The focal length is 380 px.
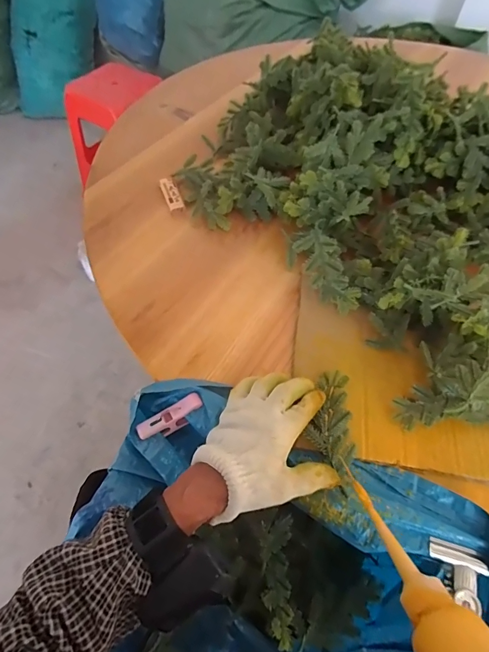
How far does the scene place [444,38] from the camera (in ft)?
3.947

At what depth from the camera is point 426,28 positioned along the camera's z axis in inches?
45.88

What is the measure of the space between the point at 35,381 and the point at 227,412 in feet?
3.455

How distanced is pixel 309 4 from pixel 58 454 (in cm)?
163.6

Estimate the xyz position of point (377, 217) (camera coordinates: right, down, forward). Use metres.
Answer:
(0.188, -0.154, 0.534)

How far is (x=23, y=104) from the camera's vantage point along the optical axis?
201.7cm

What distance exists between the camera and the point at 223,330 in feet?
1.481

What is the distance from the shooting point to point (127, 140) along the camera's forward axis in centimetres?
68.1

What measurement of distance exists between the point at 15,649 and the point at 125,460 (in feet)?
0.583

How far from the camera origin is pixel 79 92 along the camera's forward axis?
1.419 m

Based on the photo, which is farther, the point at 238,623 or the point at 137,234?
the point at 137,234

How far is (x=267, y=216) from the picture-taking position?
562mm

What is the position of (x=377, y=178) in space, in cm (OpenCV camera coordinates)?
(18.8, -20.8, 53.3)

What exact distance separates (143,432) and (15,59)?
93.55 inches

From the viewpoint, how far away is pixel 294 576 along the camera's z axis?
1.365 ft

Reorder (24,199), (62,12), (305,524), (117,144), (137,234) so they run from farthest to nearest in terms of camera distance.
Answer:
(62,12)
(24,199)
(117,144)
(137,234)
(305,524)

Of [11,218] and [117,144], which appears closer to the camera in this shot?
[117,144]

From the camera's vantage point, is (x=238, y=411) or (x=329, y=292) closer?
(x=238, y=411)

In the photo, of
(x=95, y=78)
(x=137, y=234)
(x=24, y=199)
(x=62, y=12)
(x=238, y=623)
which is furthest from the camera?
(x=62, y=12)

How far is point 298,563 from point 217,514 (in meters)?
0.187

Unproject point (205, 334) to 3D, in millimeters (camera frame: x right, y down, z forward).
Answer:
(-46, 10, 449)

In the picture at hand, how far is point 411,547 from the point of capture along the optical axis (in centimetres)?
33.4

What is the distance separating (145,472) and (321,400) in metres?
0.209
